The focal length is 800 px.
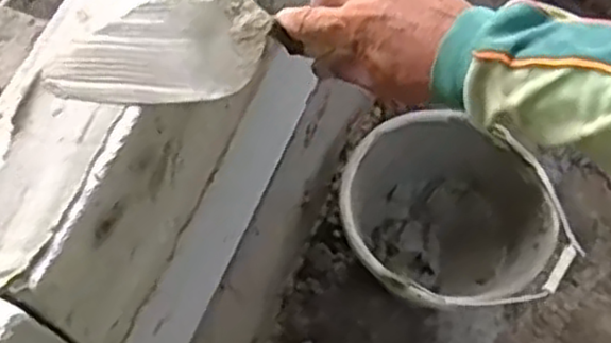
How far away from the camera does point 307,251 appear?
1276 mm

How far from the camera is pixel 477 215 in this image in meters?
1.24

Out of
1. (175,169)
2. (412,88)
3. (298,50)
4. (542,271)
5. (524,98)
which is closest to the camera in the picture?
(524,98)

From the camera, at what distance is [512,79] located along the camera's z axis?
482mm

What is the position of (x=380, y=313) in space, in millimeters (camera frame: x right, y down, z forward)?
(117, 222, 1241)

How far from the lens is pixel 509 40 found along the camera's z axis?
1.571 ft

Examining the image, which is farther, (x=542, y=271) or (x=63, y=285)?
(x=542, y=271)

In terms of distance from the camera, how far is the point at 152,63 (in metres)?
0.55

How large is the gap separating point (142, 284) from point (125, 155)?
0.531 ft

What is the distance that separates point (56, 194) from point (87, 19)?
141mm

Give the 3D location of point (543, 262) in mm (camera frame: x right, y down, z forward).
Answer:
(316, 122, 1065)

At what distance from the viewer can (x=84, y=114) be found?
0.54m

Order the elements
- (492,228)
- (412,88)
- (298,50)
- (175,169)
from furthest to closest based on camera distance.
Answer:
(492,228) → (175,169) → (298,50) → (412,88)

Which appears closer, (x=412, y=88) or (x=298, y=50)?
(x=412, y=88)

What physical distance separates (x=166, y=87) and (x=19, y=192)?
119mm

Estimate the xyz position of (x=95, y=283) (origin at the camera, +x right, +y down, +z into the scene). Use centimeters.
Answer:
(-15.3, 8.1, 57.7)

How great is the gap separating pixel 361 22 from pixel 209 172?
0.26 meters

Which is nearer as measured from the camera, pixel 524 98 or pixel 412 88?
pixel 524 98

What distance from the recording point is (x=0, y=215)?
0.52 metres

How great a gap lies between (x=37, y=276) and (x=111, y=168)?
0.09m

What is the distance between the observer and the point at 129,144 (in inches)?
21.46

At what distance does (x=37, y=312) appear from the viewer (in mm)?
519

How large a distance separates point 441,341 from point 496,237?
0.18 metres
